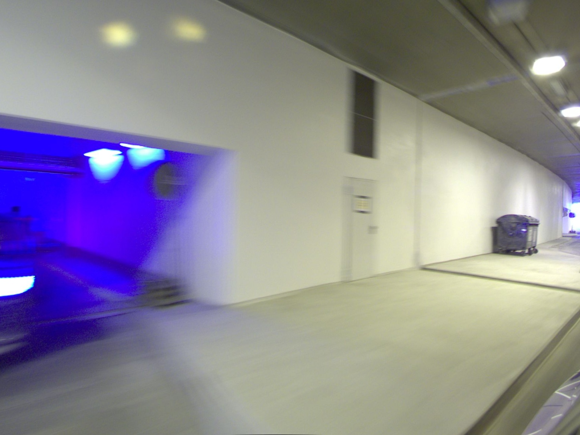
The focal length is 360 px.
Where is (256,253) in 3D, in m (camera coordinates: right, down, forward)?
(-0.53, 0.55, 5.66)

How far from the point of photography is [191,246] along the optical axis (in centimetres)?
600

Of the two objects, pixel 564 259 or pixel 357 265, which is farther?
pixel 564 259

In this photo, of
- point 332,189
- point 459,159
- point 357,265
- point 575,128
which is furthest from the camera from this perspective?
point 575,128

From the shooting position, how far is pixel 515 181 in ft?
52.3

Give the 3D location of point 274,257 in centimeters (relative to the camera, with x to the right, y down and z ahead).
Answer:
(-26, 63, 591)

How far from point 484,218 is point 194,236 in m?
11.1

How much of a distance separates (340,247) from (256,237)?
213 centimetres

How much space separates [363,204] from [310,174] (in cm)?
165

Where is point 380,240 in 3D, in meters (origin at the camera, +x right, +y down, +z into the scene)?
(2.01, 0.49, 8.13)

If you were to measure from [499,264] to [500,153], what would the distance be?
19.9ft

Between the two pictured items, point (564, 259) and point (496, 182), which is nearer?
point (564, 259)

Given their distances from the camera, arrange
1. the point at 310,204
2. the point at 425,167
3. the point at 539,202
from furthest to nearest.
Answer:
the point at 539,202, the point at 425,167, the point at 310,204

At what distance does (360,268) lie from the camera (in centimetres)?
758

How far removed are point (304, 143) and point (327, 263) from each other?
2228 millimetres

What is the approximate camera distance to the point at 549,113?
11.0m

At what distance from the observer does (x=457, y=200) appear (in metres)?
11.2

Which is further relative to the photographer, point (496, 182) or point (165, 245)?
point (496, 182)

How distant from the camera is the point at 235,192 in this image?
17.5ft

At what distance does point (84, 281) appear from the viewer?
24.7 ft

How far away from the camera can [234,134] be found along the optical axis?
530 cm

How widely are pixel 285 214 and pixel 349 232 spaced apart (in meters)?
1.81

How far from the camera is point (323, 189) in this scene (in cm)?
677
